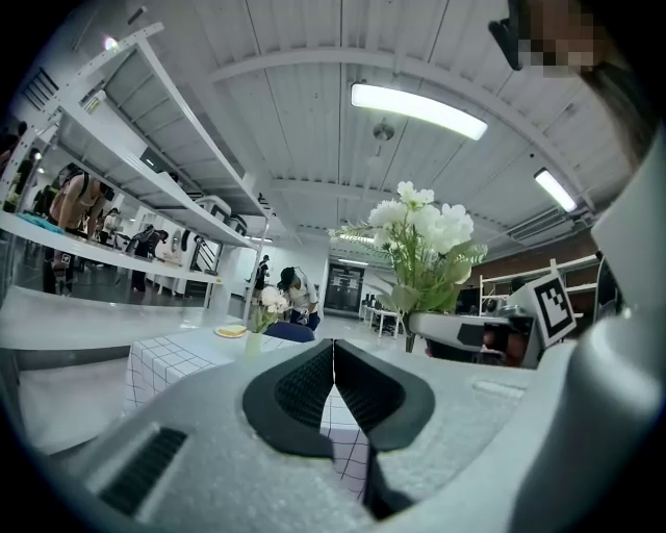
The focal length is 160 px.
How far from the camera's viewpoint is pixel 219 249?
70.36 inches

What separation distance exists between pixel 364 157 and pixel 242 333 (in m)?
2.36

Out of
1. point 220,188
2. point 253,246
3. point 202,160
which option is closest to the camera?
point 202,160

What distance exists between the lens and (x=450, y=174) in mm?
1778

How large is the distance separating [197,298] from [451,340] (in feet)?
16.51

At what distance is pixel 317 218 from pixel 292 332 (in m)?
3.31

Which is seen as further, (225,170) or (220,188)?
(220,188)

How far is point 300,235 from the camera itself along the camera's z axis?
4719 mm

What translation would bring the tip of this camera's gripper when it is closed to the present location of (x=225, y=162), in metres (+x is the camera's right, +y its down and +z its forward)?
(-0.813, -0.806, 0.814)

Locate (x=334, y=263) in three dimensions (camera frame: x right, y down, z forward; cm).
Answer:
(6.3, 2.8, 515.0)

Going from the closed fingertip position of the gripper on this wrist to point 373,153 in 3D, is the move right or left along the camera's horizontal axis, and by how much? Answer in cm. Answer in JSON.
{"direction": "right", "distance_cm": 52.9}

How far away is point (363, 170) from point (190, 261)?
424.9 centimetres

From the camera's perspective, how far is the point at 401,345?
3.55 m

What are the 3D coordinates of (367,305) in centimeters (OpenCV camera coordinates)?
(114.3, 138.3, 493.5)

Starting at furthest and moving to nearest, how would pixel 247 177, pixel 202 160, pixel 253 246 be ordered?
pixel 247 177, pixel 253 246, pixel 202 160

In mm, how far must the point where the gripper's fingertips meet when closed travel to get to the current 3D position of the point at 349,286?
4979

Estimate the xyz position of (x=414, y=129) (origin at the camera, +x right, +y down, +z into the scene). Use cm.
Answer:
(91.4, -149.1, 131.7)

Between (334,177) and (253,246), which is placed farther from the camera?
(334,177)

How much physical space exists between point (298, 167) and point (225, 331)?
2459 mm

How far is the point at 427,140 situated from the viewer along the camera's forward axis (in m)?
1.40

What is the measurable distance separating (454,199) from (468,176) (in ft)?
2.02

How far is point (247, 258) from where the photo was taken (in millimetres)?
4978

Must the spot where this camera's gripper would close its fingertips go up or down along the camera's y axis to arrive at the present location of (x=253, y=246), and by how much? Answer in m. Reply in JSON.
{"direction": "up", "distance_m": 0.240}

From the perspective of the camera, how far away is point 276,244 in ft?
16.32

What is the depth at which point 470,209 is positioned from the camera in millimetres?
2334

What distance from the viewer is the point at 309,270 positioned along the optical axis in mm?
4927

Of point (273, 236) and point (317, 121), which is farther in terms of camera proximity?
point (273, 236)
